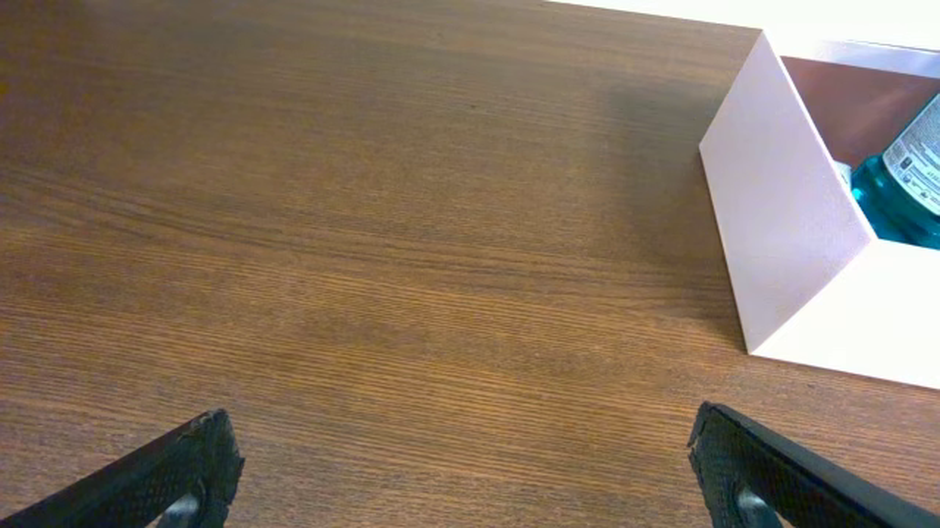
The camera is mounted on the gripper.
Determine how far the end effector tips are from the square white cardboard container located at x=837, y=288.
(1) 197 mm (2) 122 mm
(1)
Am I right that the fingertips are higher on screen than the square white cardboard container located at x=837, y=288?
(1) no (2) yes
(1)
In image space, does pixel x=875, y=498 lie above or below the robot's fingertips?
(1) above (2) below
(2)
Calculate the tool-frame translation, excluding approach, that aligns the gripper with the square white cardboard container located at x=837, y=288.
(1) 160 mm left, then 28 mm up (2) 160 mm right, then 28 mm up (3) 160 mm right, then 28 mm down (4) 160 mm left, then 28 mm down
(3)
